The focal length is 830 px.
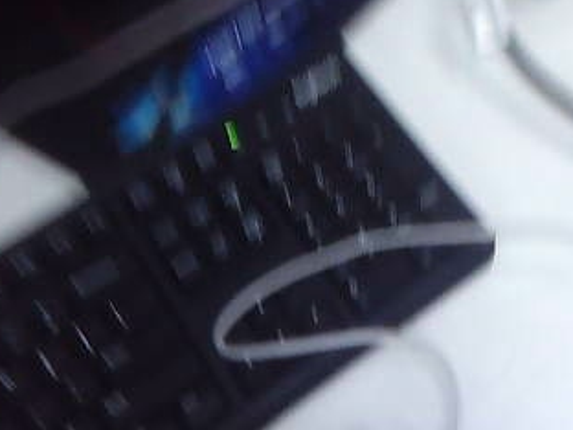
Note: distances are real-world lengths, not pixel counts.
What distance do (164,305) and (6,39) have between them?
0.679 feet

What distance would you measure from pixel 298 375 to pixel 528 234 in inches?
5.56

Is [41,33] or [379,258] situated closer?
[379,258]

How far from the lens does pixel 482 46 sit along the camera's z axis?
18.95 inches

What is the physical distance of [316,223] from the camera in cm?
42.1

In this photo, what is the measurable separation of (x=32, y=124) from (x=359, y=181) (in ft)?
0.638

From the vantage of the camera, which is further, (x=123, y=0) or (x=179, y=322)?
(x=123, y=0)

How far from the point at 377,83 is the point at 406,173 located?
3.03 inches

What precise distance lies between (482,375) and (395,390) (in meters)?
0.043

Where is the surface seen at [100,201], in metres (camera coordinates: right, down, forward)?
(-0.095, -0.007, 0.435)

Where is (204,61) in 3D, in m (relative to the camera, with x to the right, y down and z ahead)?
(-0.048, -0.090, 0.486)

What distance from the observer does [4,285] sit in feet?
1.388

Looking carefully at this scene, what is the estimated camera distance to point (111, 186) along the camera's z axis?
438mm

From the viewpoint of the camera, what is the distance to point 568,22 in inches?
18.91

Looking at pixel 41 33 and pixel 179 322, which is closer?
pixel 179 322

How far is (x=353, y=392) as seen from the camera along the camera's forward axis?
16.19 inches

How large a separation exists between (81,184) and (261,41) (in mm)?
132

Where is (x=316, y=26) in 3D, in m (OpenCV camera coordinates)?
(0.018, -0.112, 0.490)

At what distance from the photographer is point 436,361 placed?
41.2cm

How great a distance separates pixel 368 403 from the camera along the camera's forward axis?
0.408 m

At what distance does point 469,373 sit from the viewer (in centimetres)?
40.7
